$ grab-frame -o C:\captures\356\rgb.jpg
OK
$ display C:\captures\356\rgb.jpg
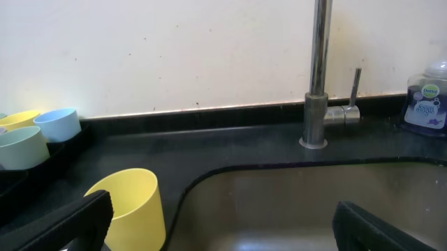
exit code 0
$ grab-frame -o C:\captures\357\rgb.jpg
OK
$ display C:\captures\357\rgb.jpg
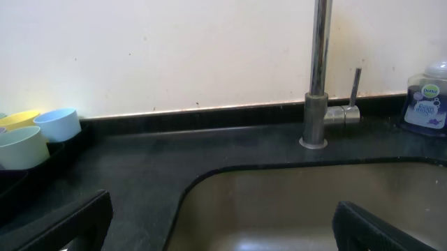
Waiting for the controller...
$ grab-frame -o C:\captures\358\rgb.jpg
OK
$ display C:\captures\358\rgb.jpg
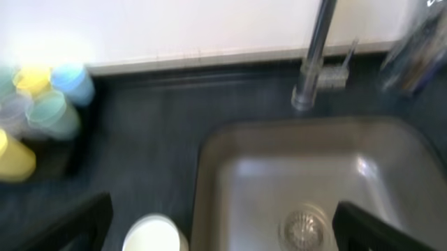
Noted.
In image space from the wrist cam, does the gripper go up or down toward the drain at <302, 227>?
down
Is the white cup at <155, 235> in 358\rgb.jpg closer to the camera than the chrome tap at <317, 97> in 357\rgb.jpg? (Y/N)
Y.
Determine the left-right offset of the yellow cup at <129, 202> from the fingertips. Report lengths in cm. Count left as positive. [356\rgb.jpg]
+11.6
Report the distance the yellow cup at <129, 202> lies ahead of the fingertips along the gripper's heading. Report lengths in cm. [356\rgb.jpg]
12.9
